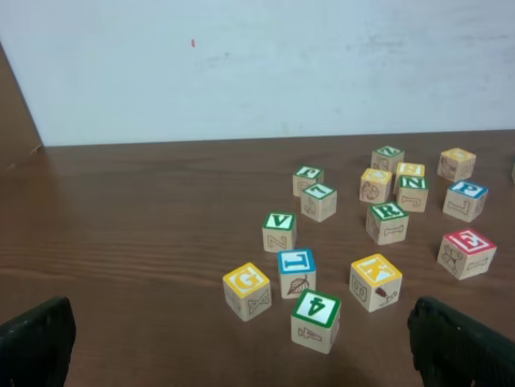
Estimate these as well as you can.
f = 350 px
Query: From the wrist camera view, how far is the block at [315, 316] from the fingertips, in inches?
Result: Approx. 6.9 inches.
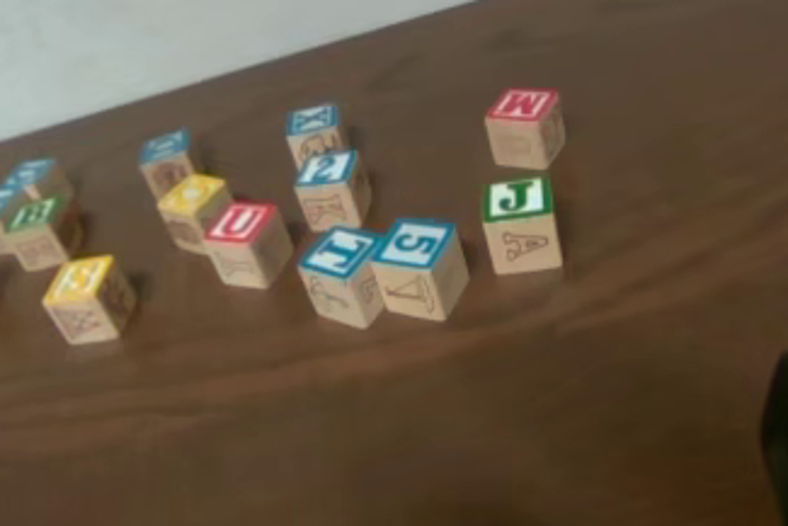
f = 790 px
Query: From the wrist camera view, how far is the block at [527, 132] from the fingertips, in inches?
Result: Approx. 12.6 inches.
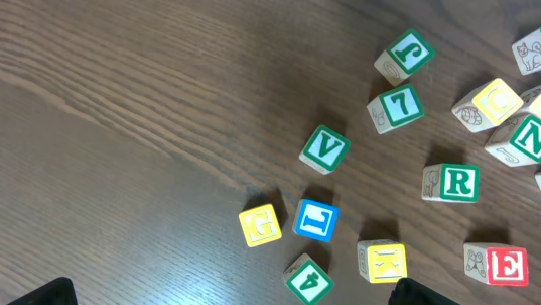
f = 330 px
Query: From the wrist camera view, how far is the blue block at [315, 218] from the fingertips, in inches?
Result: Approx. 7.5 inches.
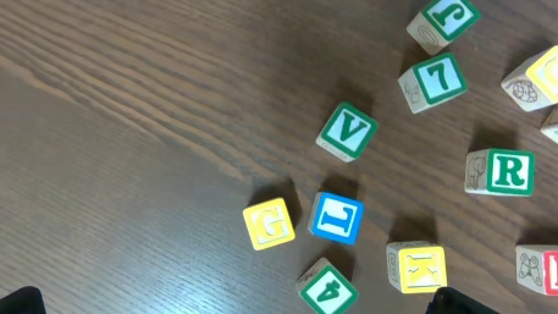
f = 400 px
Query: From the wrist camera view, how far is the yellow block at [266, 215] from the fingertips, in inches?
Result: Approx. 7.2 inches.
